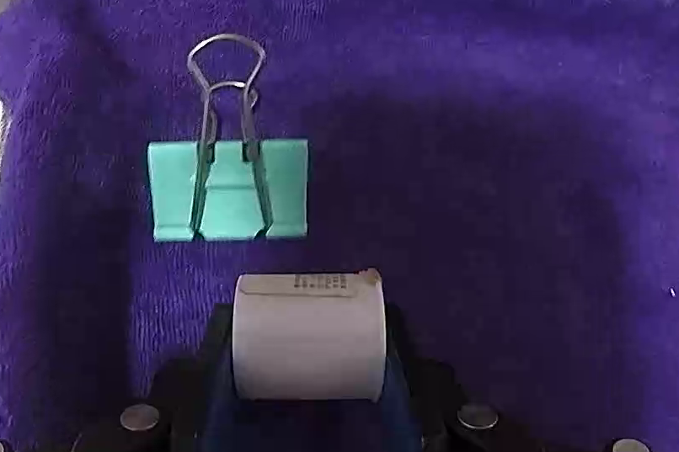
Turning the picture 90 degrees anticlockwise into portrait, which half would hold the purple fleece cloth seen at (x=513, y=151), the top or bottom?
Answer:
Top.
Imagine arms parked at each side of the frame. Which arm, left or right, would need to stretch less to reach the green binder clip?
Answer:
Left.
Placing a thin print of this photo face down on a lightbox and looking down through the paper, which side would the green binder clip appear on: right or left?
Answer:
Right.
If the two vertical halves of the frame changed places, would the part of the purple fleece cloth seen at (x=513, y=151) be found to the left of the centre line?
Answer:
Yes.
